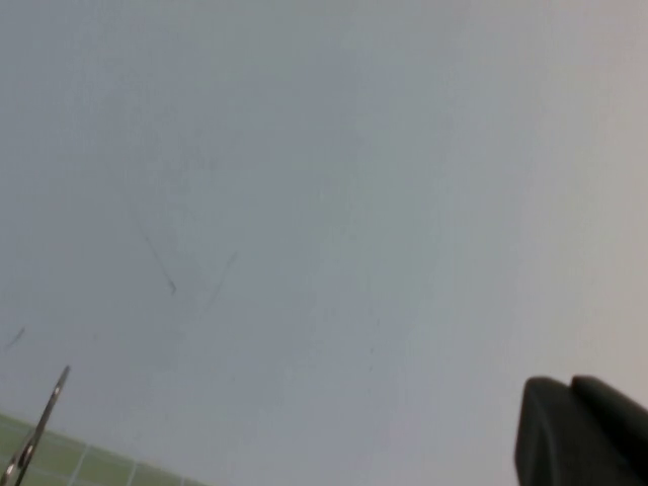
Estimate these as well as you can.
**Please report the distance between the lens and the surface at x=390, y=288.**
About 590 mm

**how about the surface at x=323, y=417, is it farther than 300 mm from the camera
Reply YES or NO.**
YES

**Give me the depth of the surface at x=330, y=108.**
About 541 mm

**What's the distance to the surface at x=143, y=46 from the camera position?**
About 521 mm

